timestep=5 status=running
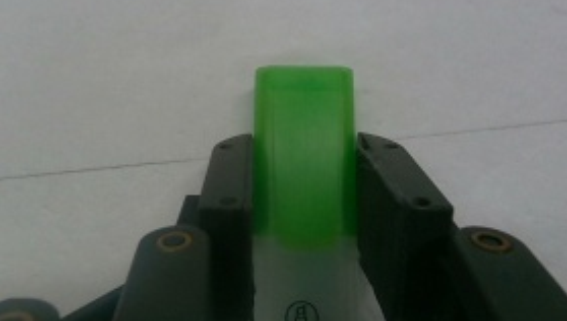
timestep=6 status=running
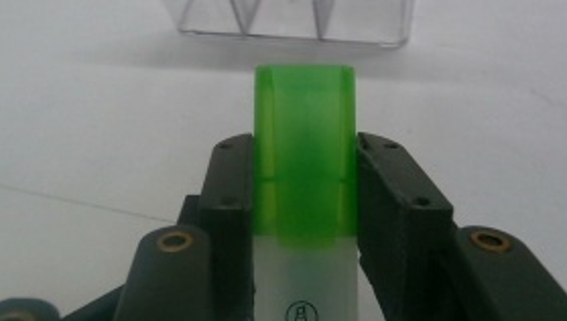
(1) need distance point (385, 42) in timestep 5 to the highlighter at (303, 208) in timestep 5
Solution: 59 millimetres
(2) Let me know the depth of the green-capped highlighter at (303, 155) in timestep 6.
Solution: 91 millimetres
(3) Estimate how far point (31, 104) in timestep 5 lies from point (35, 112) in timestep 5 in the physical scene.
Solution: 3 millimetres
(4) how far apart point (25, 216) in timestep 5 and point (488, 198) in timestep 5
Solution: 121 millimetres
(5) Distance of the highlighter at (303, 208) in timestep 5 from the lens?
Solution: 88 millimetres
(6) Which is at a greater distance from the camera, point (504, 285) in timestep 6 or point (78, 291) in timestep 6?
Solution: Point (78, 291) in timestep 6
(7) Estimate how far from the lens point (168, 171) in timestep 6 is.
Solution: 209 millimetres
